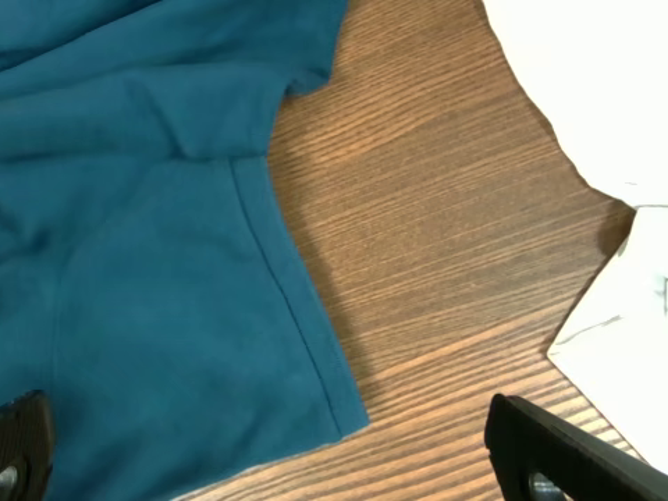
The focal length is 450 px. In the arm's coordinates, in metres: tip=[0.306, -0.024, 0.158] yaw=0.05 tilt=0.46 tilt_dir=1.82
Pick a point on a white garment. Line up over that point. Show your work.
White garment: at (619, 63)
Spot straight below the gripper: (308, 318)
Error right in the picture ≈ 0.166 m
Error up in the picture ≈ 0.139 m
Picture right, in the arm's axes = (cos(yaw), sin(yaw)) = (cos(0.05), sin(0.05)) = (0.999, 0.050)
Picture up, in the arm's axes = (-sin(yaw), cos(yaw)) = (-0.050, 0.999)
Move = error right * picture right + error up * picture up = 0.166 * (0.999, 0.050) + 0.139 * (-0.050, 0.999) = (0.159, 0.147) m
Goal = tip + move = (0.306, -0.024) + (0.159, 0.147) = (0.465, 0.123) m
Length of the move = sqrt(0.159^2 + 0.147^2) = 0.217 m
Lined up to begin with (within 0.02 m)? 0.217 >= 0.02, so no
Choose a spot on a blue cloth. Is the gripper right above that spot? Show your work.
Blue cloth: at (71, 265)
Spot straight below the gripper: (308, 318)
Error right in the picture ≈ -0.148 m
Error up in the picture ≈ 0.029 m
Picture right, in the arm's axes = (cos(yaw), sin(yaw)) = (cos(0.05), sin(0.05)) = (0.999, 0.050)
Picture up, in the arm's axes = (-sin(yaw), cos(yaw)) = (-0.050, 0.999)
Move = error right * picture right + error up * picture up = -0.148 * (0.999, 0.050) + 0.029 * (-0.050, 0.999) = (-0.149, 0.022) m
Goal = tip + move = (0.306, -0.024) + (-0.149, 0.022) = (0.157, -0.002) m
Length of the move = sqrt((-0.149)^2 + 0.022^2) = 0.151 m
Lined up (within 0.02 m)? 0.151 >= 0.02, so no
